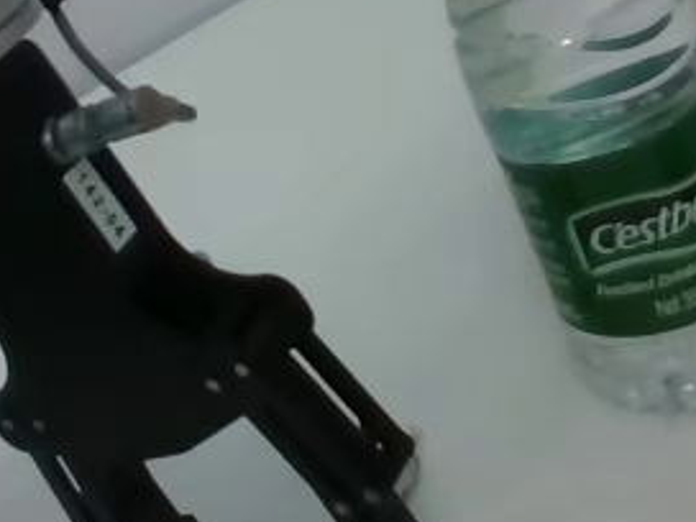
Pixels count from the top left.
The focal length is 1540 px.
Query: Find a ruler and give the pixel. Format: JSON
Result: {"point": null}
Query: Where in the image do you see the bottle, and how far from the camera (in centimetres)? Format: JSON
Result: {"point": [625, 177], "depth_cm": 36.6}
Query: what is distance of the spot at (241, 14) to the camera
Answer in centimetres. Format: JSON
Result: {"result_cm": 86.5}
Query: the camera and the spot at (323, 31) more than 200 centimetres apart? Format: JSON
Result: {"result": false}
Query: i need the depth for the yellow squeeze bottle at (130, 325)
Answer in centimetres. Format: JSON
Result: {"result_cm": null}
